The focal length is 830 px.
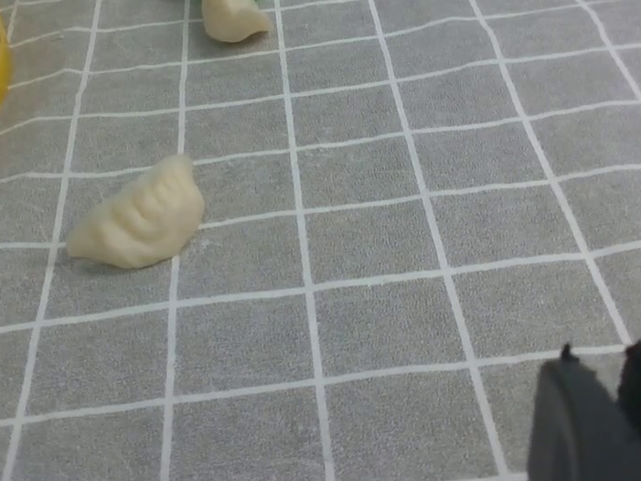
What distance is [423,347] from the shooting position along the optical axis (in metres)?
0.269

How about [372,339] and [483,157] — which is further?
[483,157]

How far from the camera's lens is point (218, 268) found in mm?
301

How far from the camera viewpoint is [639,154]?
1.066 ft

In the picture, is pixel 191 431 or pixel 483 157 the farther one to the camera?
pixel 483 157

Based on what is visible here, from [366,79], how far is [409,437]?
0.185 metres

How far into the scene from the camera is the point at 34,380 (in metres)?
0.273

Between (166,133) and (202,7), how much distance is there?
8.4 cm

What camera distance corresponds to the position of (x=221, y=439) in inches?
9.89

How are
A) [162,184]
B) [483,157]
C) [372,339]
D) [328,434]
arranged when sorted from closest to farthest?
[328,434], [372,339], [162,184], [483,157]

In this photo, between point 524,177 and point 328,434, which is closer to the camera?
point 328,434

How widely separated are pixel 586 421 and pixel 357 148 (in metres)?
0.254

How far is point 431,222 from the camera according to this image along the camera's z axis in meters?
0.308

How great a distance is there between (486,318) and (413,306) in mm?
24

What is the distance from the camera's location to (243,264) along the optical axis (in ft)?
0.988

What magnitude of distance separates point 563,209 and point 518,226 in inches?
0.72

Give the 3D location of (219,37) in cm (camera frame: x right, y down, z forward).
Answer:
(-4.9, -9.9, 40.0)

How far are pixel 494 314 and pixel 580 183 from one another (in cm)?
7.3

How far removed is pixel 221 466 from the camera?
245 millimetres

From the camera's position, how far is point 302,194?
0.326 meters

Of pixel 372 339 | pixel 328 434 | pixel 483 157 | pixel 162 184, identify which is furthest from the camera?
pixel 483 157

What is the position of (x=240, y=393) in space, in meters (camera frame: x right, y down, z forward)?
(-0.025, 0.048, 0.262)

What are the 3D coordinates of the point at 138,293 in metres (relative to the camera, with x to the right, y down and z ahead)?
(-0.065, 0.019, 0.295)
